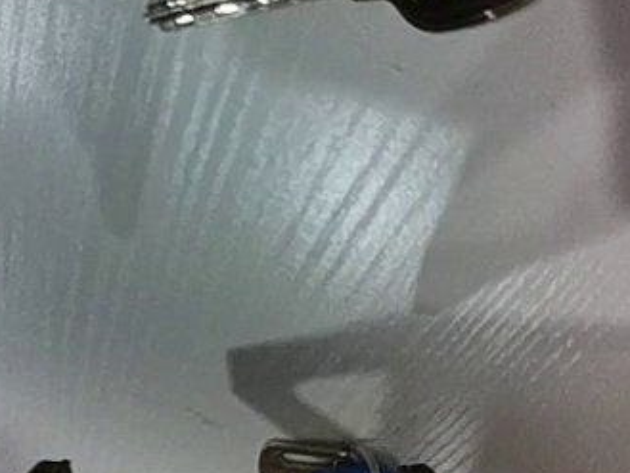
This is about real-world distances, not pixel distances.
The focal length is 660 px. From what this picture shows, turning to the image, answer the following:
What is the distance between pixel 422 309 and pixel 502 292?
0.014 m

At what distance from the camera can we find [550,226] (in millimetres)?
97

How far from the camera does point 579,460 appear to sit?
0.435 feet

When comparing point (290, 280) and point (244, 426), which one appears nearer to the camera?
point (290, 280)

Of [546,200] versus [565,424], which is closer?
[546,200]

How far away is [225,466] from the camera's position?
0.149 metres

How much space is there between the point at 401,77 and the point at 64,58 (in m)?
0.048

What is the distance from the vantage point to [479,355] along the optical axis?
0.115 metres

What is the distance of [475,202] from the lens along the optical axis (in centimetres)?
9.5

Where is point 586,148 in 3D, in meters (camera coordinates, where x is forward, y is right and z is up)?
(0.088, 0.039, 0.012)

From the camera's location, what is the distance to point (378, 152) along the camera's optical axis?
0.302ft

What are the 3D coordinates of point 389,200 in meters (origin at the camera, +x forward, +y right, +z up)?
(0.097, 0.011, 0.005)

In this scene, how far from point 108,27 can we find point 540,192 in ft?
0.218

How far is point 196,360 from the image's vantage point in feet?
0.411

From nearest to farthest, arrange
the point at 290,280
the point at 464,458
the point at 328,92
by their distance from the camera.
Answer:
the point at 328,92 < the point at 290,280 < the point at 464,458

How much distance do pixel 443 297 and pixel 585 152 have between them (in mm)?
34

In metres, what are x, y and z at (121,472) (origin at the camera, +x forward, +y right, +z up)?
(0.159, -0.049, -0.063)

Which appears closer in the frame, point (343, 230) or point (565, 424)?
point (343, 230)

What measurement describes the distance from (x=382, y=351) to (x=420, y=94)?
5.0cm

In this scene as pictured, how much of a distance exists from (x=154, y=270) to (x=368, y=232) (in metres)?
0.038

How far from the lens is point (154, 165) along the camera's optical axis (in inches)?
3.86

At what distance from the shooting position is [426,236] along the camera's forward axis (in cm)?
10.0

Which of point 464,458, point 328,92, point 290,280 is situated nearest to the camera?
point 328,92
